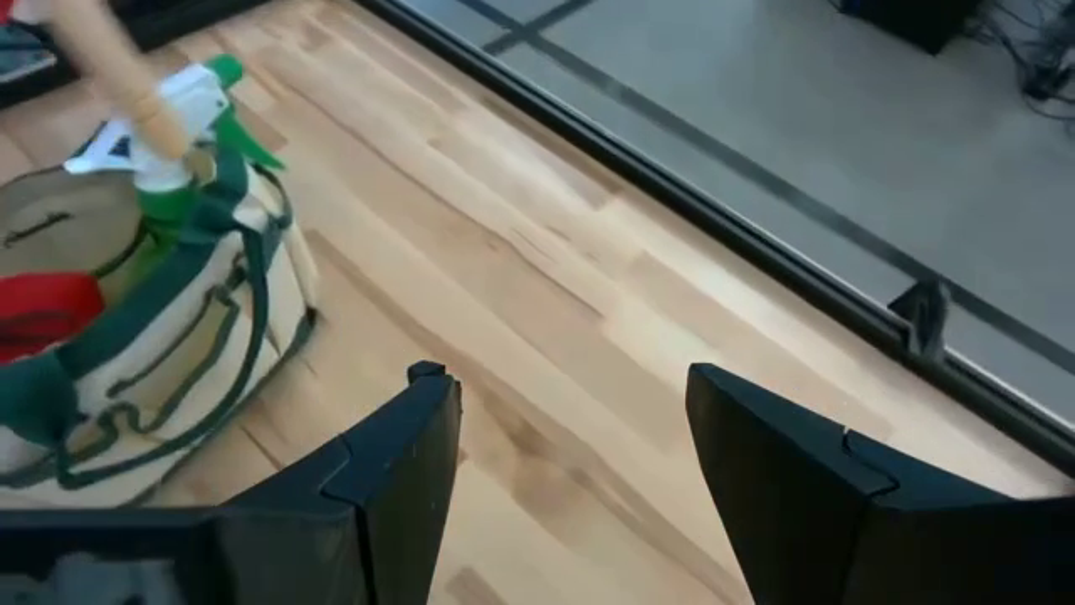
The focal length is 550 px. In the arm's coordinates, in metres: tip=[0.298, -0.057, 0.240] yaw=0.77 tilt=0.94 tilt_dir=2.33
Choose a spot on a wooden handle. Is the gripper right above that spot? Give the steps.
Wooden handle: at (123, 71)
Spot straight below the gripper: (545, 565)
Error right in the image ≈ -0.155 m
Error up in the image ≈ 0.128 m
Image right, in the arm's axes = (cos(yaw), sin(yaw)) = (cos(0.77), sin(0.77)) = (0.718, 0.696)
Image up, in the arm's axes = (-sin(yaw), cos(yaw)) = (-0.696, 0.718)
Move = error right × image right + error up × image up = -0.155 × (0.718, 0.696) + 0.128 × (-0.696, 0.718) = (-0.200, -0.016) m
Target = tip + move = (0.298, -0.057) + (-0.200, -0.016) = (0.098, -0.073) m
Distance to move = √((-0.200)² + (-0.016)²) = 0.201 m
Lined up (within 0.02 m)? 0.201 ≥ 0.02, so no
